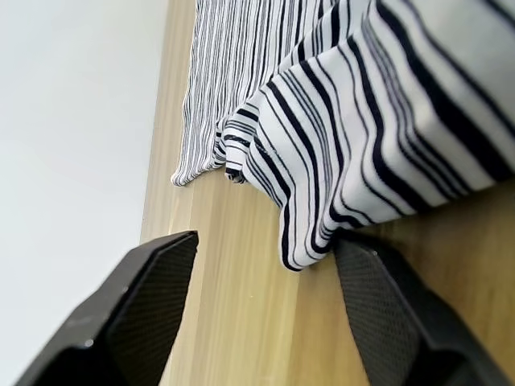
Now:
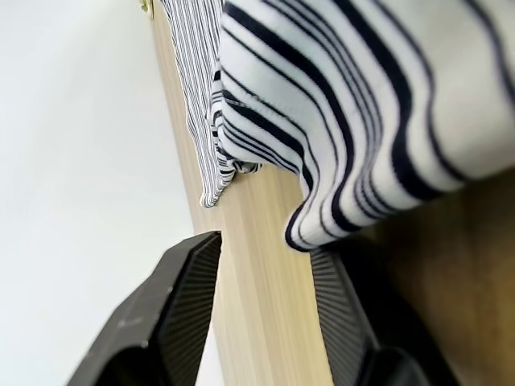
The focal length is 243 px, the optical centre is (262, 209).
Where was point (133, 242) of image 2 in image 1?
[74, 204]
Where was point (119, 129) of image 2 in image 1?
[100, 89]
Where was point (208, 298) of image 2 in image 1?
on the gripper
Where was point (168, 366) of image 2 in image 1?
on the gripper
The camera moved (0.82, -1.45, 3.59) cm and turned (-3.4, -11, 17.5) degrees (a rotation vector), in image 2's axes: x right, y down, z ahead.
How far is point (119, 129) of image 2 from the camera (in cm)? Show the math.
In image 1: (100, 89)
Lens distortion: small
Corrected for the turn = (100, 89) rotated by (3.4, 11, -17.5) degrees = (130, 129)
Shift in x = 130 - 119 = 11 px
Pixels from centre = 130 - 262 = -132 px
Depth = (focal length * move right - pixels from centre * move ahead) / shift = (243 * 0.82 - (-132) * 3.59) / 11 = (199.26 - (-473.88)) / 11 = 673.14 / 11 = 61.2 cm
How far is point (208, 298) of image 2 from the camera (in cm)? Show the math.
In image 1: it moves with the camera, so can't triangulate
Estimated depth ≈ 8.3 cm
